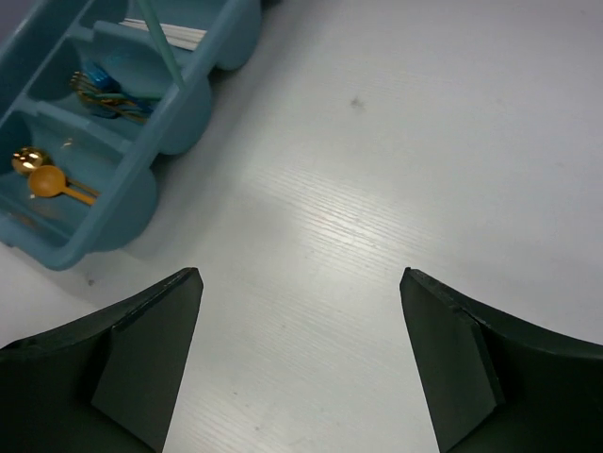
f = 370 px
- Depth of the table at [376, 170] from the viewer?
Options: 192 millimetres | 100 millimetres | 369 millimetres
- 369 millimetres
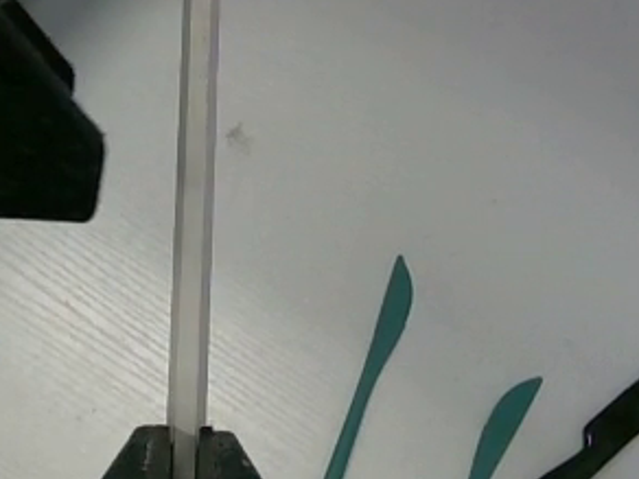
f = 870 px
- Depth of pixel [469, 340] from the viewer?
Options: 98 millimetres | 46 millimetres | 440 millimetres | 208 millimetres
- 440 millimetres
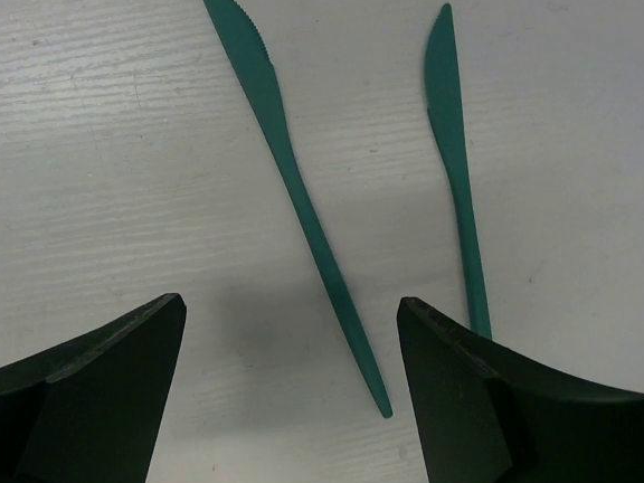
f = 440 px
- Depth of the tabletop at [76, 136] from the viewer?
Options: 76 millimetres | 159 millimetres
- 159 millimetres
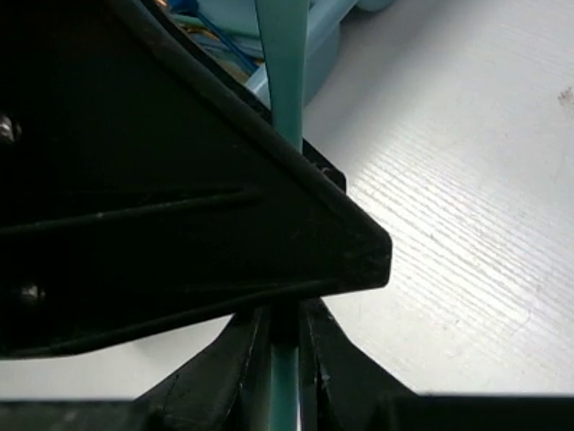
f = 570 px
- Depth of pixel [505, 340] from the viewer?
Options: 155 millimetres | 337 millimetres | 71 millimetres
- 337 millimetres
